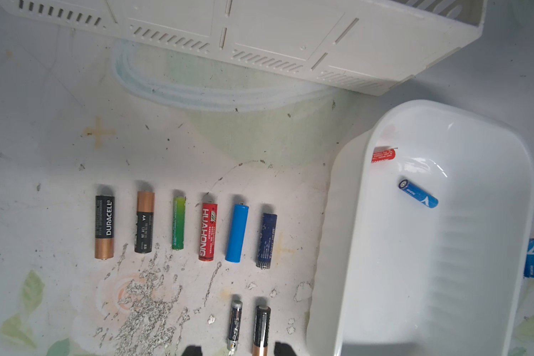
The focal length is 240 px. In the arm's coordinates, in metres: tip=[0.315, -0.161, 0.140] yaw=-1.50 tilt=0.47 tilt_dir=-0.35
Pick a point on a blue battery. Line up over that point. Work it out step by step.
Blue battery: at (239, 220)
Going straight down, the gripper lands at: (210, 261)
Offset right in the image ≈ 0.025 m
Offset up in the image ≈ 0.036 m
Image right, in the arm's axes = (cos(yaw), sin(yaw)) = (cos(-1.50), sin(-1.50)) = (0.071, -0.997)
Image up, in the arm's axes = (-sin(yaw), cos(yaw)) = (0.997, 0.071)
Move = offset right · image right + offset up · image up = 0.025 · (0.071, -0.997) + 0.036 · (0.997, 0.071) = (0.038, -0.022) m
New position = tip + move = (0.315, -0.161) + (0.038, -0.022) = (0.353, -0.183) m
Distance to move = √(0.038² + (-0.022)²) = 0.044 m
Lined up to begin with (within 0.02 m)? 0.044 ≥ 0.02, so no
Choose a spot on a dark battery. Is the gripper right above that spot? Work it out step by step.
Dark battery: at (267, 231)
Going straight down, the gripper lands at: (210, 261)
Offset right in the image ≈ 0.050 m
Offset up in the image ≈ 0.026 m
Image right, in the arm's axes = (cos(yaw), sin(yaw)) = (cos(-1.50), sin(-1.50)) = (0.071, -0.997)
Image up, in the arm's axes = (-sin(yaw), cos(yaw)) = (0.997, 0.071)
Move = offset right · image right + offset up · image up = 0.050 · (0.071, -0.997) + 0.026 · (0.997, 0.071) = (0.029, -0.048) m
New position = tip + move = (0.315, -0.161) + (0.029, -0.048) = (0.344, -0.209) m
Distance to move = √(0.029² + (-0.048)²) = 0.056 m
Lined up (within 0.02 m)? 0.056 ≥ 0.02, so no
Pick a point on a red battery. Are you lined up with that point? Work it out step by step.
Red battery: at (208, 226)
Going straight down, the gripper lands at: (210, 261)
Offset right in the image ≈ -0.003 m
Offset up in the image ≈ 0.032 m
Image right, in the arm's axes = (cos(yaw), sin(yaw)) = (cos(-1.50), sin(-1.50)) = (0.071, -0.997)
Image up, in the arm's axes = (-sin(yaw), cos(yaw)) = (0.997, 0.071)
Move = offset right · image right + offset up · image up = -0.003 · (0.071, -0.997) + 0.032 · (0.997, 0.071) = (0.032, 0.005) m
New position = tip + move = (0.315, -0.161) + (0.032, 0.005) = (0.347, -0.156) m
Distance to move = √(0.032² + 0.005²) = 0.032 m
Lined up (within 0.02 m)? 0.032 ≥ 0.02, so no
